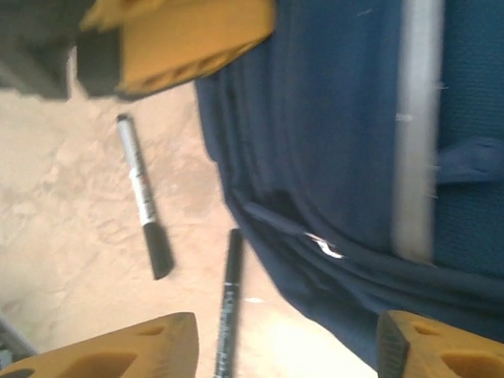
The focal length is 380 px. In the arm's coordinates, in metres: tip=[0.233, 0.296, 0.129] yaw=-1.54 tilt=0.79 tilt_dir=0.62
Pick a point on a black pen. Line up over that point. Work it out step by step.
Black pen: pixel (223, 321)
Where the gripper would land: (358, 307)
Gap right in the picture ≈ -0.112 m
Gap up in the picture ≈ -0.023 m
Picture right, in the arm's axes = (cos(yaw), sin(yaw)) = (cos(-1.54), sin(-1.54)) = (0.031, -1.000)
Picture up, in the arm's axes = (-sin(yaw), cos(yaw)) = (1.000, 0.031)
Move = gap right · picture right + gap up · picture up = -0.112 · (0.031, -1.000) + (-0.023) · (1.000, 0.031) = (-0.026, 0.111) m
Target = tip + move = (0.233, 0.296) + (-0.026, 0.111) = (0.207, 0.407) m
Length of the move = √((-0.026)² + 0.111²) = 0.114 m
Already lined up (within 0.02 m)? 0.114 ≥ 0.02, so no
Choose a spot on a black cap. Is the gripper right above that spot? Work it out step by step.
Black cap: pixel (157, 248)
Where the gripper would land: (358, 307)
Gap right in the picture ≈ -0.173 m
Gap up in the picture ≈ 0.024 m
Picture right, in the arm's axes = (cos(yaw), sin(yaw)) = (cos(-1.54), sin(-1.54)) = (0.031, -1.000)
Picture up, in the arm's axes = (-sin(yaw), cos(yaw)) = (1.000, 0.031)
Move = gap right · picture right + gap up · picture up = -0.173 · (0.031, -1.000) + 0.024 · (1.000, 0.031) = (0.019, 0.174) m
Target = tip + move = (0.233, 0.296) + (0.019, 0.174) = (0.252, 0.470) m
Length of the move = √(0.019² + 0.174²) = 0.175 m
Lined up (within 0.02 m)? 0.175 ≥ 0.02, so no
